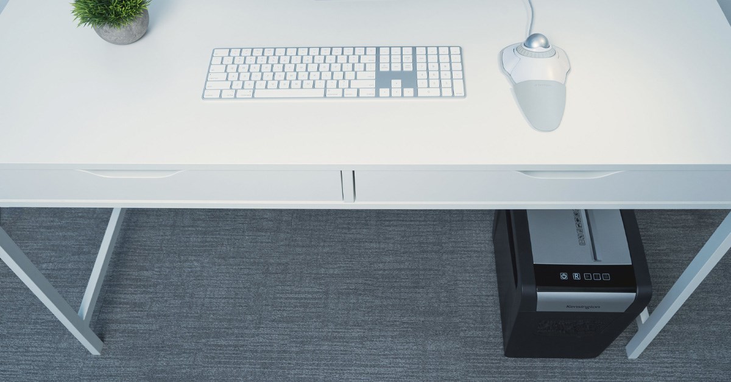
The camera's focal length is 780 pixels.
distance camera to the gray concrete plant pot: 143 cm
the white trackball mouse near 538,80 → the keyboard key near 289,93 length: 43 cm
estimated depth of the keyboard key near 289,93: 136 cm
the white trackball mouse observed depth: 135 cm
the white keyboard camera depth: 139 cm
